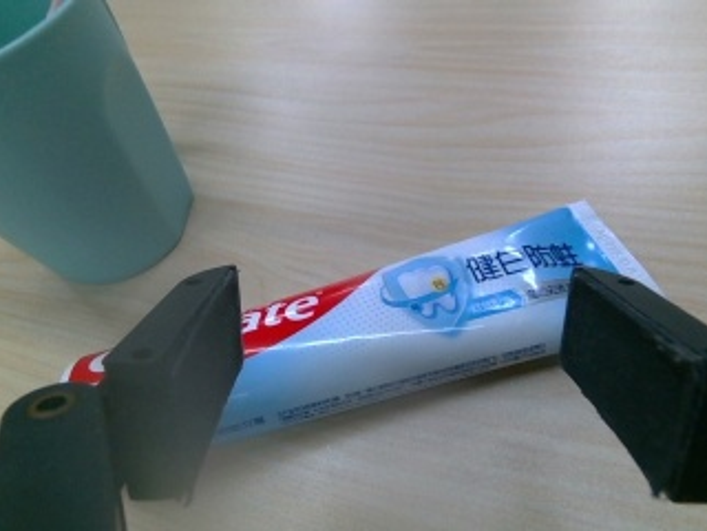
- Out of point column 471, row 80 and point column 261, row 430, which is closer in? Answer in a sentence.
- From the camera's viewpoint, the closer of point column 471, row 80 and point column 261, row 430 is point column 261, row 430.
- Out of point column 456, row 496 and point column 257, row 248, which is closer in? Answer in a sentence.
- From the camera's viewpoint, the closer of point column 456, row 496 and point column 257, row 248 is point column 456, row 496.
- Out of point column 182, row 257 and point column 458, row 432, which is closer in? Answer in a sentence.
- From the camera's viewpoint, the closer of point column 182, row 257 and point column 458, row 432 is point column 458, row 432.
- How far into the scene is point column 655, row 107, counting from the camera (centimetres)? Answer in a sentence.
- Seen from the camera, point column 655, row 107 lies at a depth of 21.7 cm.
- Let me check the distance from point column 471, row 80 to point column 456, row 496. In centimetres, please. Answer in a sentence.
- The estimated distance from point column 456, row 496 to point column 471, row 80 is 20.1 cm.
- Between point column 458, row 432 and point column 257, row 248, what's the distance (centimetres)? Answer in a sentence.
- Point column 458, row 432 and point column 257, row 248 are 11.1 cm apart.
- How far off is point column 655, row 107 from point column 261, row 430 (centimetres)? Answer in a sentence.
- The 3D distance between point column 261, row 430 and point column 655, row 107 comes to 21.8 cm.
